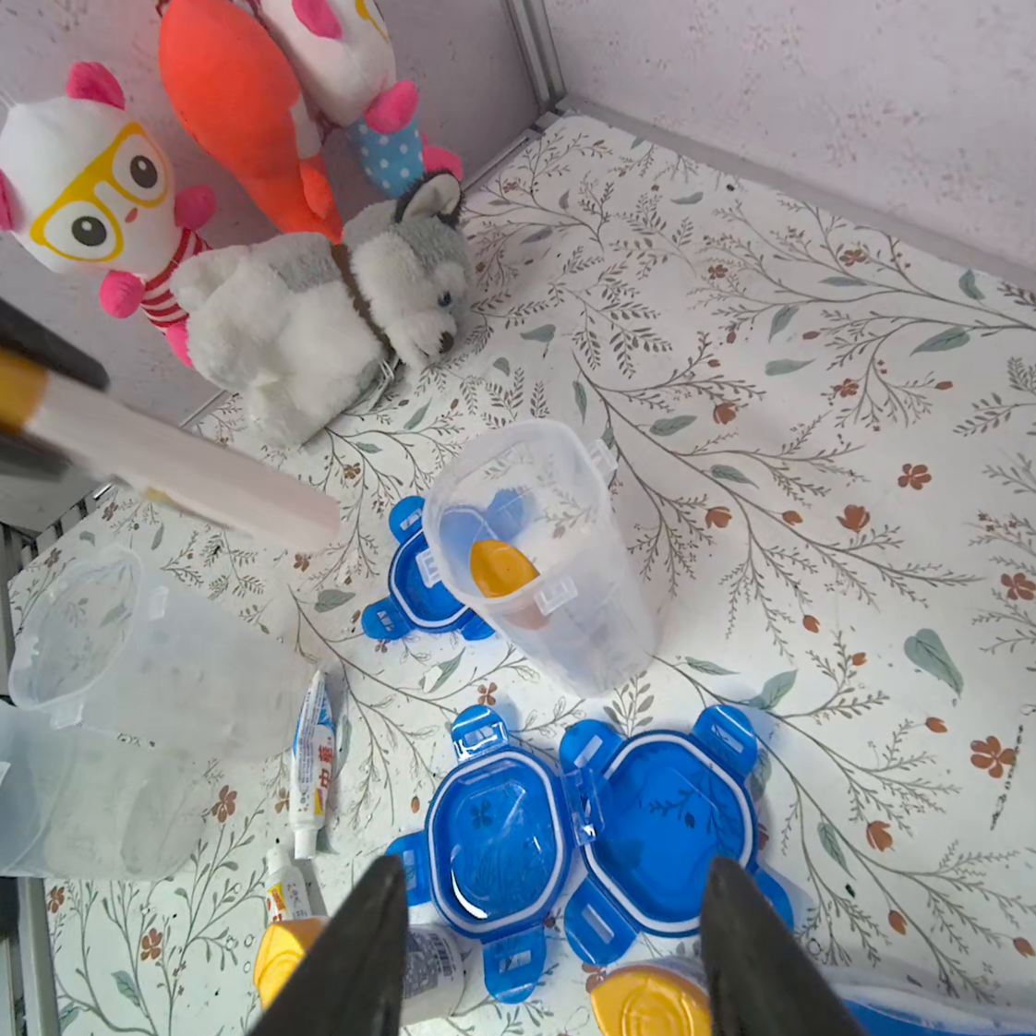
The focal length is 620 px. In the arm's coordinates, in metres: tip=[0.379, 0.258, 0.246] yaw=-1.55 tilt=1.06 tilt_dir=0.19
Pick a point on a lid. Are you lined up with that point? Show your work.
Lid: pixel (650, 1005)
Going straight down, the gripper lands at: (711, 947)
Offset right in the image ≈ -0.007 m
Offset up in the image ≈ -0.017 m
Image right, in the arm's axes = (cos(yaw), sin(yaw)) = (cos(-1.55), sin(-1.55)) = (0.021, -1.000)
Image up, in the arm's axes = (-sin(yaw), cos(yaw)) = (1.000, 0.021)
Move = offset right * image right + offset up * image up = -0.007 * (0.021, -1.000) + (-0.017) * (1.000, 0.021) = (-0.017, 0.007) m
Target = tip + move = (0.379, 0.258) + (-0.017, 0.007) = (0.362, 0.265) m
Distance to move = sqrt((-0.017)^2 + 0.007^2) = 0.018 m
Lined up (within 0.02 m)? 0.018 < 0.02, so yes
